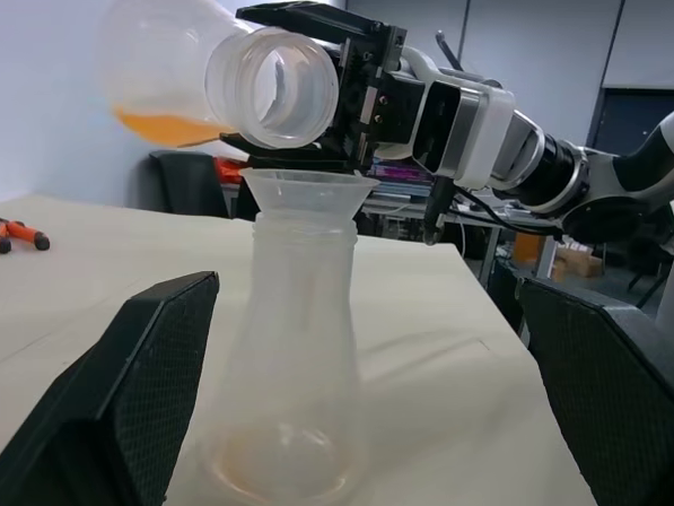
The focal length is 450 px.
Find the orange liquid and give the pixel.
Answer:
[165, 127]

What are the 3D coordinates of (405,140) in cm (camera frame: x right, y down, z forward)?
(3.6, -5.9, 23.3)

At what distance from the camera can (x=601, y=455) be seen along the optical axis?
7.1 centimetres

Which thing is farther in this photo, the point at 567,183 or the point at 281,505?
the point at 567,183

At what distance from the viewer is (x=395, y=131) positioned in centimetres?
22.5

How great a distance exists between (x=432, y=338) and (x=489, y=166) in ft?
0.63

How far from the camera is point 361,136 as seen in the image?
0.21m

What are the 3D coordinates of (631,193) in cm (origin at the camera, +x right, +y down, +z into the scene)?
(22.4, -4.5, 33.5)

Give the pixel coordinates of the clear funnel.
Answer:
(308, 192)

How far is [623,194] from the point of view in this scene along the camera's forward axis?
0.34 m

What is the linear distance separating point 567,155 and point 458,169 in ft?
0.37

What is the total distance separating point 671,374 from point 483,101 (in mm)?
213

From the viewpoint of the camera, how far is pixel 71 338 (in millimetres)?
352

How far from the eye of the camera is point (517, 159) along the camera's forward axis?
312 millimetres

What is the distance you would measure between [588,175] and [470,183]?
0.414 ft

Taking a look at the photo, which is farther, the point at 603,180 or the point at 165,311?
the point at 603,180

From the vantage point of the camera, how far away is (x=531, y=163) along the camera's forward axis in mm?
307

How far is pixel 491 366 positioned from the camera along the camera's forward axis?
36.8 cm

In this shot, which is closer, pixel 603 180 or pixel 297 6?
pixel 297 6
